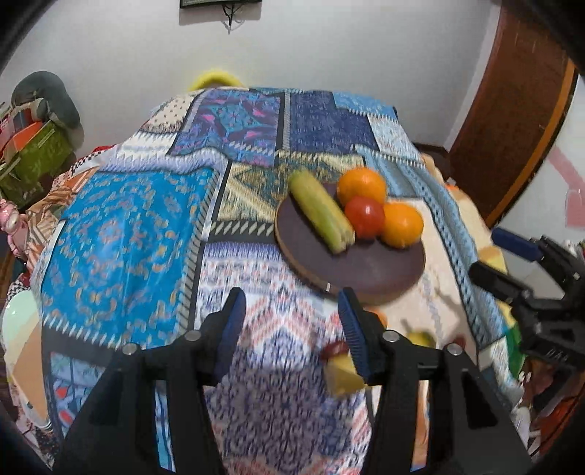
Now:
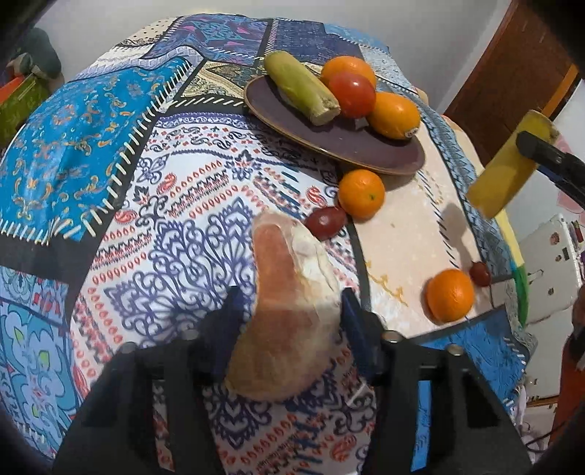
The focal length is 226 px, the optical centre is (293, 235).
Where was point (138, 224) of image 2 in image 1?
hidden
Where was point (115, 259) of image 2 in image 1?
hidden
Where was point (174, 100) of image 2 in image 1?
[212, 223]
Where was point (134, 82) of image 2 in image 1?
[169, 194]
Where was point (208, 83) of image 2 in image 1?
[239, 200]
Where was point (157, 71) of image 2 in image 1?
[188, 180]
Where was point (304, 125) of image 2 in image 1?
[326, 254]
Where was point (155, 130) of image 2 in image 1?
[204, 261]
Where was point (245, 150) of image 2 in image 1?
[283, 285]
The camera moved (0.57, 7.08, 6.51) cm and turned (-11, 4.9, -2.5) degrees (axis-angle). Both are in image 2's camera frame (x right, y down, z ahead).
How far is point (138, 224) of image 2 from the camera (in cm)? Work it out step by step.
Match in image 1: hidden, so can't triangulate
Depth ≈ 11.8 cm
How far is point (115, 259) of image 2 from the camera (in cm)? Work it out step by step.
Match in image 1: hidden, so can't triangulate
Depth ≈ 10.0 cm
